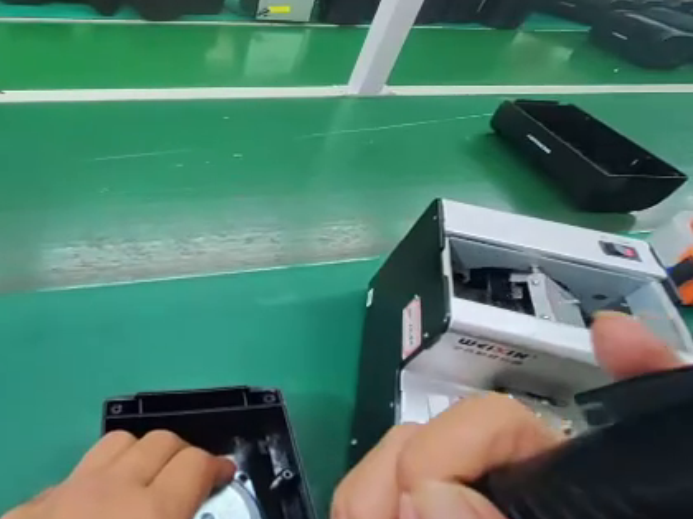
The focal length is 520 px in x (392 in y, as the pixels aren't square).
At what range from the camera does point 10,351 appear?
0.320 metres

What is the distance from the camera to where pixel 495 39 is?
52.90 inches

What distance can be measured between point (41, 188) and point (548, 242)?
425 millimetres

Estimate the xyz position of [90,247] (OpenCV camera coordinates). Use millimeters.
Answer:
(-219, -9, 422)

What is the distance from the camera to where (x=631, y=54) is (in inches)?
48.62

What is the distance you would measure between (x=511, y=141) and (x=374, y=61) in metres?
0.239

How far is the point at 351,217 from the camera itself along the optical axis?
0.558 m

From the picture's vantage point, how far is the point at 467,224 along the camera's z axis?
0.345 metres

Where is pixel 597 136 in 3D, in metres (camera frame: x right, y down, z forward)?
(0.299, -0.206, 0.716)

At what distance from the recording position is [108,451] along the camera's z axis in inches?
9.50

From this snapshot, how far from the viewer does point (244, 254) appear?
47.0 centimetres

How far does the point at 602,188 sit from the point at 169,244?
0.505 m

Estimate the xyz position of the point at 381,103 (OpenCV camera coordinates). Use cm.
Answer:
(5.7, -31.7, 79.5)

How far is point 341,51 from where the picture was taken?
1167mm

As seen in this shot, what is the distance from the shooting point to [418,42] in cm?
126.9
